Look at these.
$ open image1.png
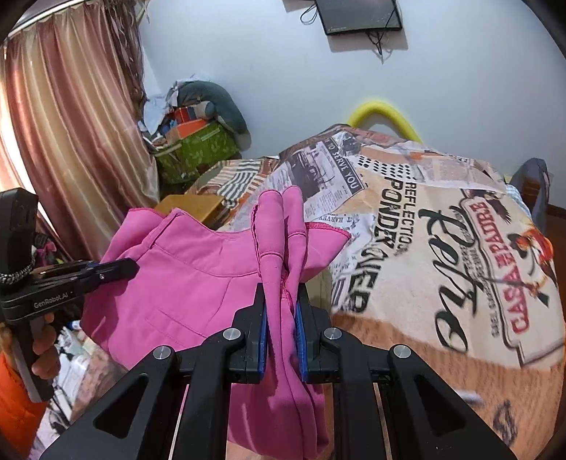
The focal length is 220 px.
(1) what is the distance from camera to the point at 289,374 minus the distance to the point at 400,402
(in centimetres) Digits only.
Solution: 4.5
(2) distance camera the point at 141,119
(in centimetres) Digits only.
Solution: 137.6
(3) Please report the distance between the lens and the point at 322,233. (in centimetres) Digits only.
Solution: 16.2
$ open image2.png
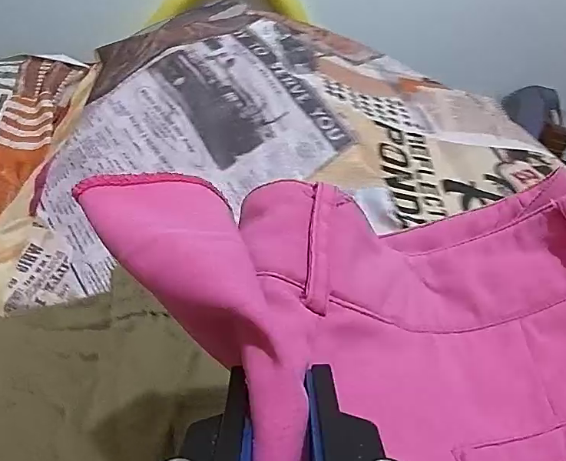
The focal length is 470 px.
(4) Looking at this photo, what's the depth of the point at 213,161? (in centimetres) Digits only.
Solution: 45.5
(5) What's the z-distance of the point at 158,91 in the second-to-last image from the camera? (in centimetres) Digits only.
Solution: 153.7
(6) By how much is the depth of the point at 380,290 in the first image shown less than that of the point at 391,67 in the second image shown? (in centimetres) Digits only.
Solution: 37.6
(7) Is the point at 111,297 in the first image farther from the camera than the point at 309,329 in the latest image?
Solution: yes
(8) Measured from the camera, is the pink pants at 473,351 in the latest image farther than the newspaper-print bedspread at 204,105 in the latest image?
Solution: no
